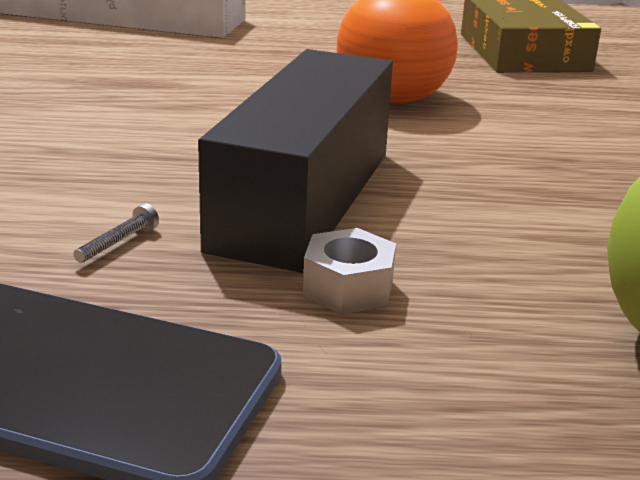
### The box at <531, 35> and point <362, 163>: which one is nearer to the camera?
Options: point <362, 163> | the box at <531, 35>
point <362, 163>

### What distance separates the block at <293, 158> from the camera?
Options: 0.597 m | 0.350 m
0.350 m

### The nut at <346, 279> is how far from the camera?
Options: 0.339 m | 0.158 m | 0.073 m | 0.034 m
0.339 m

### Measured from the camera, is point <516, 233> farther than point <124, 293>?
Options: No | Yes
Yes

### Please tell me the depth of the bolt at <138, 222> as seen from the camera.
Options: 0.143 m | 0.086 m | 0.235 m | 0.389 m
0.389 m

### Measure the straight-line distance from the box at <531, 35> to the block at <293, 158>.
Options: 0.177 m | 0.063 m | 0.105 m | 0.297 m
0.297 m

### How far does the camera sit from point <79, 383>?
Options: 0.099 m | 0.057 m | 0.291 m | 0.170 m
0.291 m

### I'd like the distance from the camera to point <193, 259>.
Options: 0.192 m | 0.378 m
0.378 m

